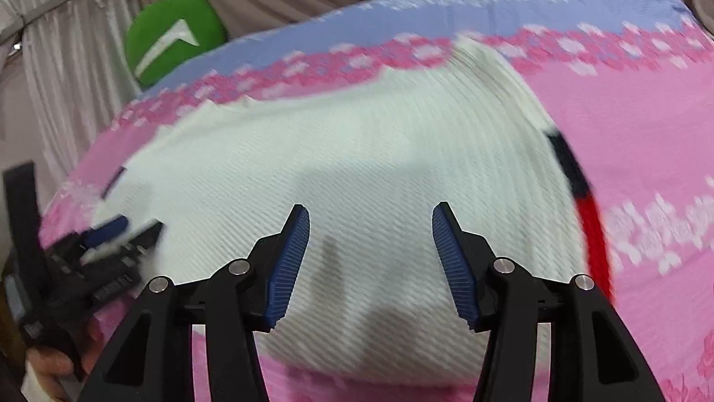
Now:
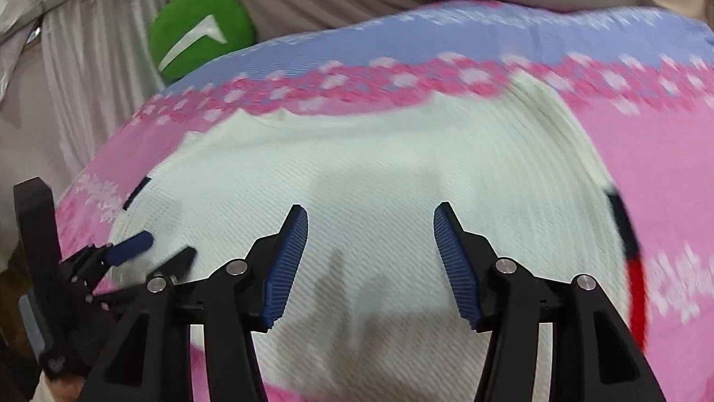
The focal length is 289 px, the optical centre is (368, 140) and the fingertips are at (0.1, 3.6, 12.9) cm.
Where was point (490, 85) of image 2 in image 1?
[441, 58]
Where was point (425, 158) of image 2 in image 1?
[368, 122]
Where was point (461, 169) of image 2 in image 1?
[402, 129]
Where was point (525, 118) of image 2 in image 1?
[467, 79]
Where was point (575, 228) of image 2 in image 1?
[514, 171]
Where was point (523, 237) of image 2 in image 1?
[460, 184]
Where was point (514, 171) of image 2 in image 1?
[452, 126]
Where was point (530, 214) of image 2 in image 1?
[467, 162]
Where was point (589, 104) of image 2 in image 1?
[542, 68]
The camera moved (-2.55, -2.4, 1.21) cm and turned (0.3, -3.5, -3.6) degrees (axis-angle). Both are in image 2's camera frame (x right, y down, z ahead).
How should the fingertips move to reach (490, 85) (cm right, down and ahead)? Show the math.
In image 1: (441, 58)
Lens distortion: too large to triangulate
Depth by eye: about 29.4 cm
Right of the camera: about 13.4 cm
Down from the camera: about -6.1 cm
Offset = (right, down, depth) - fingertips = (13.4, -6.1, 29.4) - (0.1, 3.6, 12.9) = (13.3, -9.7, 16.5) cm
If I closed now, would that point be between the fingertips? no
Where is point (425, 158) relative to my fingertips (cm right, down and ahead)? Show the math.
In image 1: (368, 122)
Lens distortion: small
Without the rotation = (368, 122) rotated by (-0.3, 3.5, 3.6) degrees = (387, 124)
Disparity in x = 387 - 425 = -38 px
Pixels from centre = 387 - 368 = 19 px
Depth = (focal length * move right - pixels from centre * move ahead) / disparity = (289 * (-2.55) - 19 * 1.21) / (-38) = (-736.95 - 22.99) / (-38) = -759.94 / (-38) = 20.0 cm
Right of the camera = (x - centre x) * depth / focal length = (425 - 368) * 20.0 / 289 = 3.9 cm
Down from the camera = (y - centre y) * depth / focal length = (158 - 140) * 20.0 / 289 = 1.2 cm
Offset = (right, down, depth) - fingertips = (3.9, 1.2, 20.0) - (0.1, 3.6, 12.9) = (3.8, -2.4, 7.1) cm
If I closed now, would that point be between the fingertips? no
